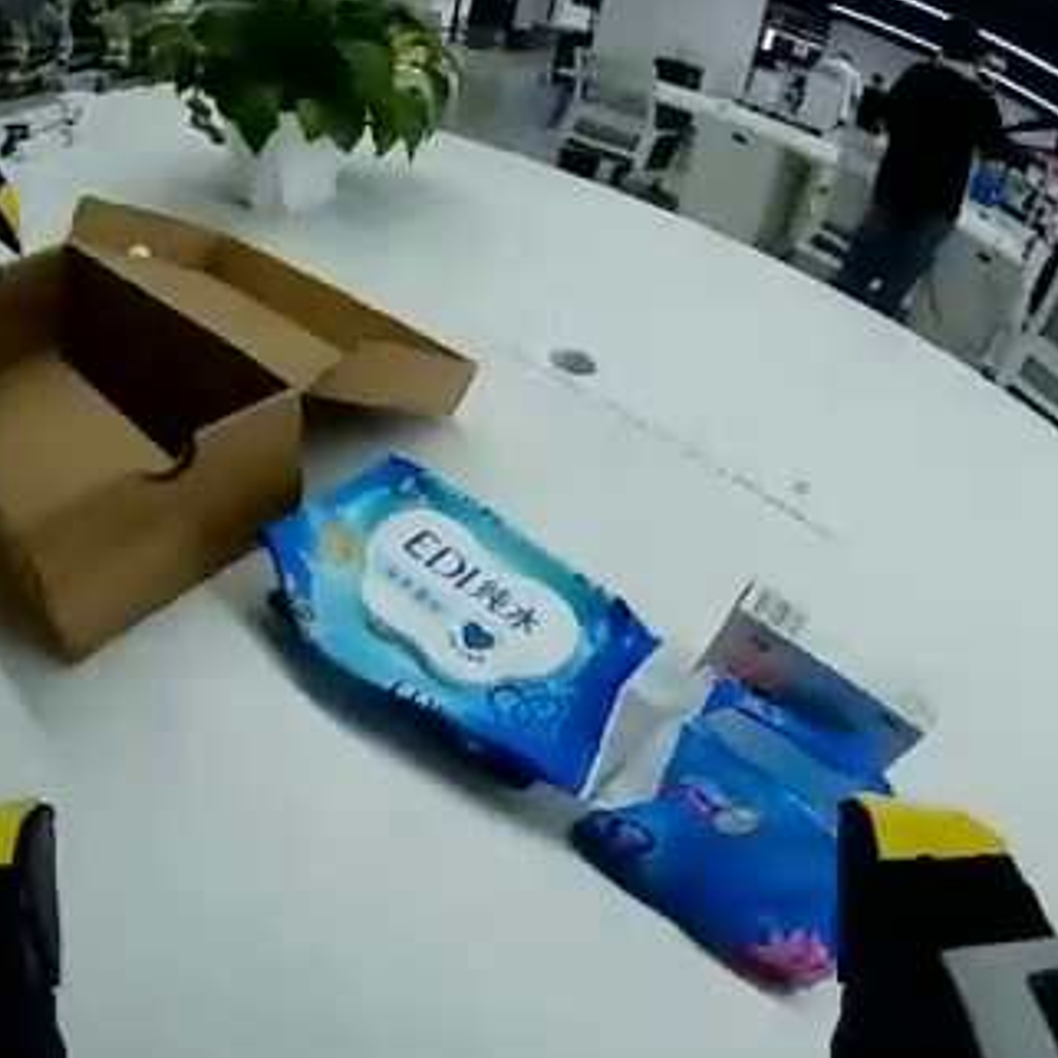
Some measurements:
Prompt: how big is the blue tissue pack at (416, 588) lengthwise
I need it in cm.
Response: 17.0 centimeters

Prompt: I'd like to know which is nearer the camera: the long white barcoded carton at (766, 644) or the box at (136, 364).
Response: the long white barcoded carton

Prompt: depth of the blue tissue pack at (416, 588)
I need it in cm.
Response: 31.7 centimeters

